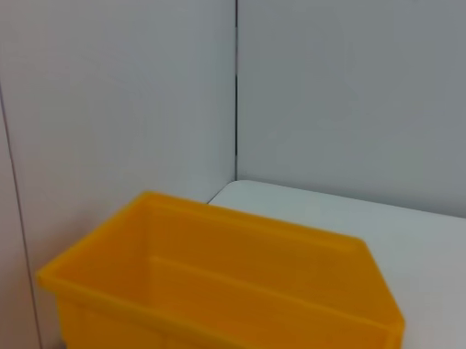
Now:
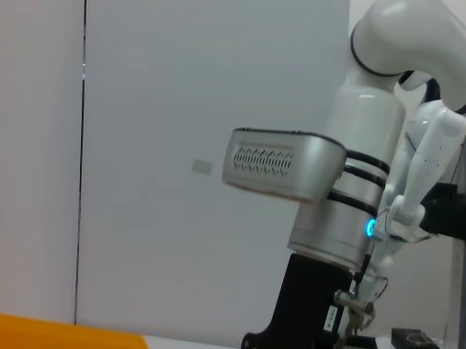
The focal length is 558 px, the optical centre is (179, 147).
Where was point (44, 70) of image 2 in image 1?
out of view
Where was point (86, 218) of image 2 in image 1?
[246, 57]
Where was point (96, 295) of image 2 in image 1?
[260, 146]
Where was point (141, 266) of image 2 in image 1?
[315, 116]
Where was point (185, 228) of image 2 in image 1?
[377, 69]
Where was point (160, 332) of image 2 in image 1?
[338, 189]
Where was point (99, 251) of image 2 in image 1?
[263, 97]
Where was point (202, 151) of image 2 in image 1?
out of view
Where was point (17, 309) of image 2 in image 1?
[178, 171]
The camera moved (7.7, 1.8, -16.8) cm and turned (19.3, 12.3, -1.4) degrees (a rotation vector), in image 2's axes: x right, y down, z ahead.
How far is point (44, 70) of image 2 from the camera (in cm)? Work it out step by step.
Match in image 1: out of view, so can't triangulate
Depth ≈ 78.8 cm
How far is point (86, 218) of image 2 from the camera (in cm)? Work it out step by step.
Match in image 1: (246, 57)
Lens distortion: small
Without the rotation = (246, 57) rotated by (-19.3, -12.3, 1.4) degrees = (124, 248)
Shift in x = 124 - 86 = 38 px
Pixels from centre = 124 - 179 = -55 px
Depth = (focal length · move right - pixels from centre · move ahead) / shift = (558 · 7.7 - (-55) · (-16.8)) / 38 = (4296.6 - 924) / 38 = 3372.6 / 38 = 88.8 cm
